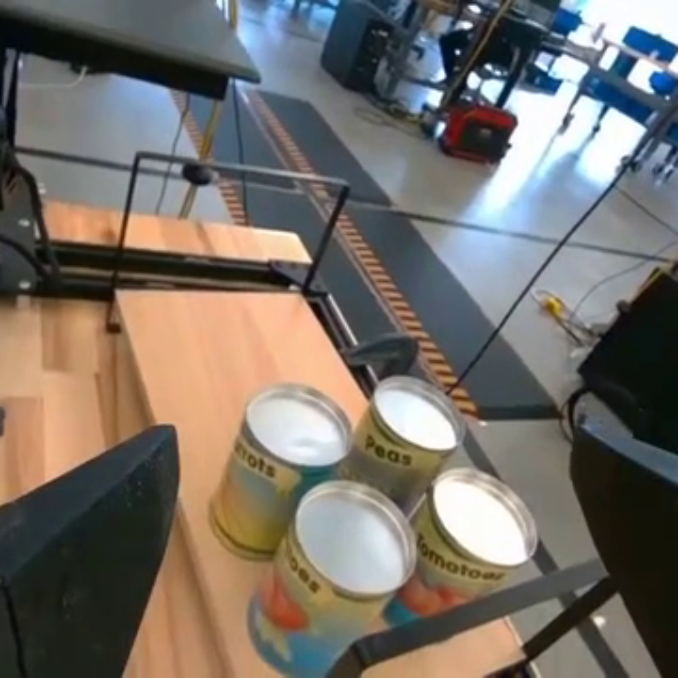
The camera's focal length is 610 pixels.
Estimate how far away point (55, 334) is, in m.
0.558
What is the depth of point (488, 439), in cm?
206.6
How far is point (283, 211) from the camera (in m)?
2.713
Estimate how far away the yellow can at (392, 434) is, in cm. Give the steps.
Actual span ≈ 6.1 cm
Endpoints: (362, 419), (444, 461)
Span in the image = √((444 − 362)² + (461 − 419)²) = 92 px
Depth = focal length × actual span / span in the image = 610 × 6.1 / 92 = 40.4 cm
